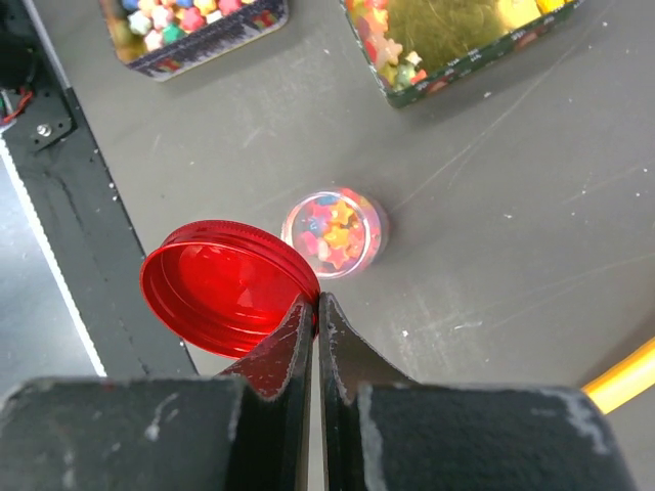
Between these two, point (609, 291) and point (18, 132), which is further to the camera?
point (18, 132)

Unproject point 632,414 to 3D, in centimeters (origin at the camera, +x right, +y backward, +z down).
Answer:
(27.8, -36.0, 15.1)

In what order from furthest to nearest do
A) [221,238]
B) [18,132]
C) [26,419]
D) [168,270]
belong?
1. [18,132]
2. [168,270]
3. [221,238]
4. [26,419]

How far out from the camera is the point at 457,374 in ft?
1.295

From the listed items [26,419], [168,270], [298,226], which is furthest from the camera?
[298,226]

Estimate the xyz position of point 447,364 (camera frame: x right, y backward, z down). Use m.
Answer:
(0.119, -0.396, 0.115)

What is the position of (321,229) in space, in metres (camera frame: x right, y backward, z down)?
(-0.004, -0.293, -0.014)

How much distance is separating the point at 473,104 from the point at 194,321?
0.324 metres

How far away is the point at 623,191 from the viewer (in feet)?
1.138

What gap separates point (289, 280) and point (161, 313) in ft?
0.173

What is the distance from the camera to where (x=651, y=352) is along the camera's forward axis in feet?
1.062

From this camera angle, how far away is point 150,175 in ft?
1.495

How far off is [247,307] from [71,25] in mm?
493

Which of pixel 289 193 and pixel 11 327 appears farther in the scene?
pixel 11 327

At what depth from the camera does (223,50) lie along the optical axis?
0.415 metres

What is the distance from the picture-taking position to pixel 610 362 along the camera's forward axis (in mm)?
361

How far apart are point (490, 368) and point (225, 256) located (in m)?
0.328

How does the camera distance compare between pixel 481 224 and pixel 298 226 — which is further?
pixel 481 224

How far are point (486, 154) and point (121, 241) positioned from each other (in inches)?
16.17

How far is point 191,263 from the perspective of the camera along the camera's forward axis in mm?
153

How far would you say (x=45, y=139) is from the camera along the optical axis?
18.73 inches

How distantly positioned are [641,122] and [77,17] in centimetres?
59.4

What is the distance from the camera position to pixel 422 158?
1.261ft
